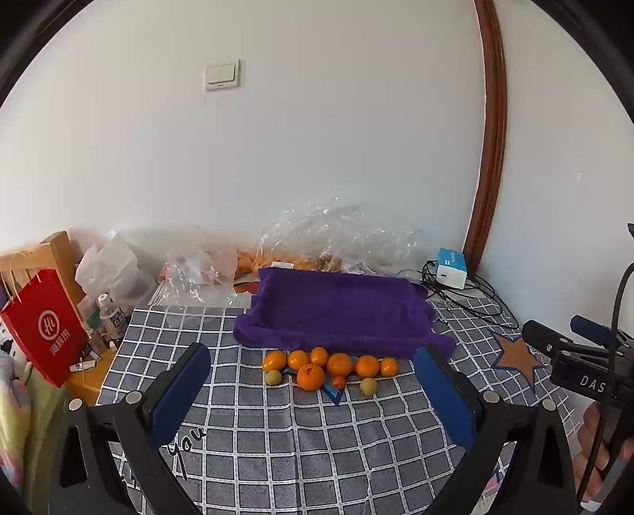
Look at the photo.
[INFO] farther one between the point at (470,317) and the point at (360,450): the point at (470,317)
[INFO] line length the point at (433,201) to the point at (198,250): 67.4 cm
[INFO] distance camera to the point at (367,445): 26.0 cm
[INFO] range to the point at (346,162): 58.3 cm
